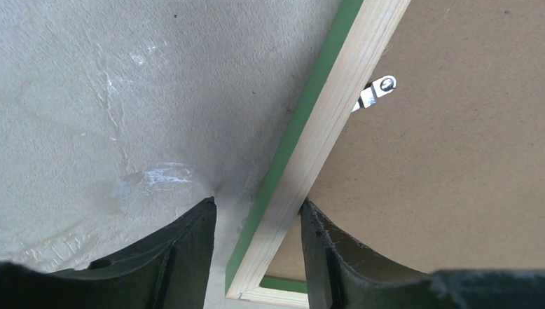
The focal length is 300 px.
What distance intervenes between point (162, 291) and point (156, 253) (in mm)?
11

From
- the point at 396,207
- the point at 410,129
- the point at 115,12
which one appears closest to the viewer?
the point at 115,12

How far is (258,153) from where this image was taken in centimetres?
14.3

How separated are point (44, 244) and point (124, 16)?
130 millimetres

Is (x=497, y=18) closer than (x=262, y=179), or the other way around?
(x=497, y=18)

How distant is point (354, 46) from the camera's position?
10.7cm

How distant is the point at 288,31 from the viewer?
0.377ft

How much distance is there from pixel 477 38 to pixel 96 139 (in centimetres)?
16.1

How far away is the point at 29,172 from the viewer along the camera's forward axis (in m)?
0.136

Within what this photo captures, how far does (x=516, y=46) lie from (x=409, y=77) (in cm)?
4.3

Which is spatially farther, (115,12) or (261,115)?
(261,115)

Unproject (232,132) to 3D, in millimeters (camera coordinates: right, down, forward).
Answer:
(-18, -10, 135)

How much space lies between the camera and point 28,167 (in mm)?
135

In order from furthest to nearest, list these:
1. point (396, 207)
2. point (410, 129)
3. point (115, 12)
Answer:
1. point (396, 207)
2. point (410, 129)
3. point (115, 12)

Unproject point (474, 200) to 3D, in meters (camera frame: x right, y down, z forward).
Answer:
(0.108, 0.024, 0.158)

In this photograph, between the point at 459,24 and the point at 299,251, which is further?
the point at 299,251

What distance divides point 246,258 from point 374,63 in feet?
0.362

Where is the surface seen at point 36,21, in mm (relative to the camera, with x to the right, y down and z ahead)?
(-83, -47, 105)

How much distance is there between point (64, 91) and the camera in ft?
0.390

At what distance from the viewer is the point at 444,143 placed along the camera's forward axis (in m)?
0.138

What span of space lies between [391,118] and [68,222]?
0.545 ft

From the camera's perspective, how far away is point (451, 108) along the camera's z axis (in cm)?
12.8

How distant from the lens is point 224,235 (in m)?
0.169
